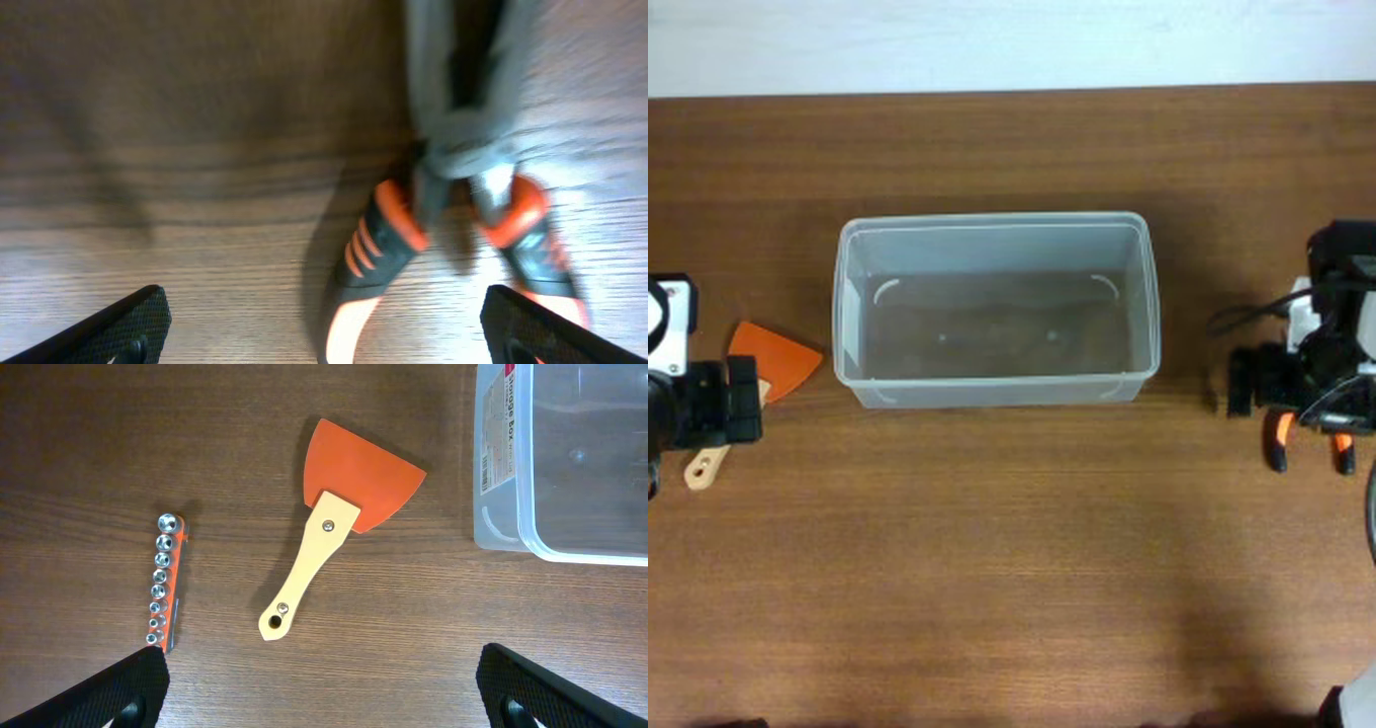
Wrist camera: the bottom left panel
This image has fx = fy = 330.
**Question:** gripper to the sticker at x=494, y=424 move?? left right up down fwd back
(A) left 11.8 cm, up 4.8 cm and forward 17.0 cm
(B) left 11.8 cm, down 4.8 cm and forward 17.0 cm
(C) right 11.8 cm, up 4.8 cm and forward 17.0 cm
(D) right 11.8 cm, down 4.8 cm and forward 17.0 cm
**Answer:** (C) right 11.8 cm, up 4.8 cm and forward 17.0 cm

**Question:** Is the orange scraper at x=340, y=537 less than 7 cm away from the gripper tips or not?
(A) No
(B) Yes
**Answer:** (A) No

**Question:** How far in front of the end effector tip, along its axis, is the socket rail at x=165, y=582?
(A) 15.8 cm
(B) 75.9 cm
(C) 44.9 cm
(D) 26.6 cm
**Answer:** (A) 15.8 cm

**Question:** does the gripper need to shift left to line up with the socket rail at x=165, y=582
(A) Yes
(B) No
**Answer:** (A) Yes

